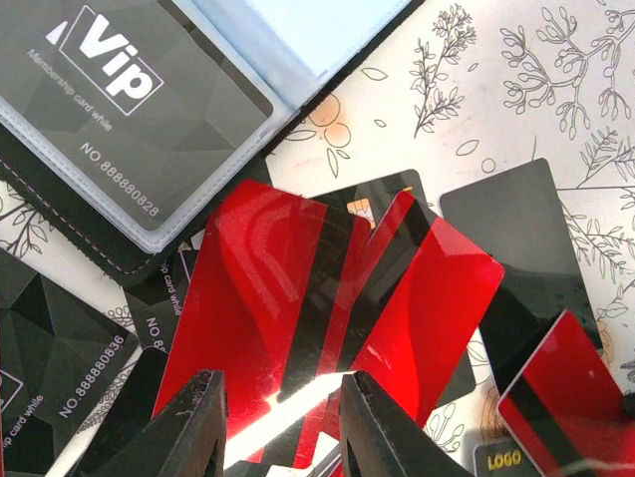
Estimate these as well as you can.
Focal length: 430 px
Along the tool axis, the black Vip card at [112, 101] sits beyond the tool tip by 5.3 cm.
Lining the jaws up with the black Vip card at [112, 101] requires a translation of 4.9 cm left and 5.5 cm up.
